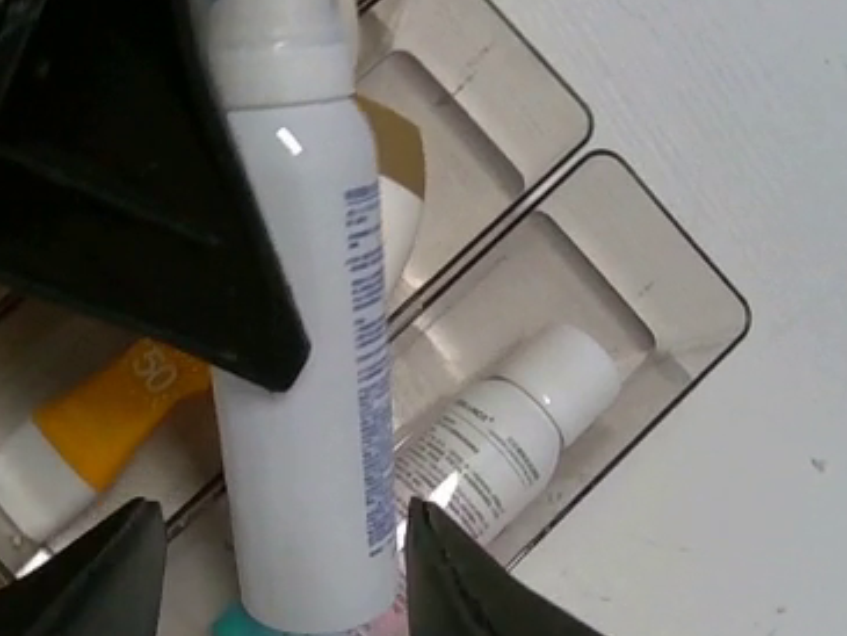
Query: How far must I translate sideways so my jaws align with the small white bottle?
[1] 62 millimetres left
[2] 62 millimetres right
Result: [2]
Query: Does the TCP fall short of the small white bottle after 200 millimetres along its heading?
[1] Yes
[2] No
Result: [2]
